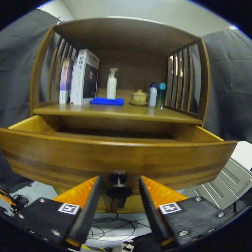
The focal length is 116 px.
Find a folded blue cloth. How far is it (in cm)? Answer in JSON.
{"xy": [107, 101], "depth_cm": 48.3}
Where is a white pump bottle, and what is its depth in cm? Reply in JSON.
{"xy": [111, 83], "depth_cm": 50.1}
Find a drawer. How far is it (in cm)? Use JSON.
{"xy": [116, 158], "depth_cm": 15.4}
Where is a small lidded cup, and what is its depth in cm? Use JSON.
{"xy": [139, 97], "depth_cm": 50.5}
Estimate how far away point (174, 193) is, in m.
0.089
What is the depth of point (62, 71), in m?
0.399
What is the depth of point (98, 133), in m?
0.469
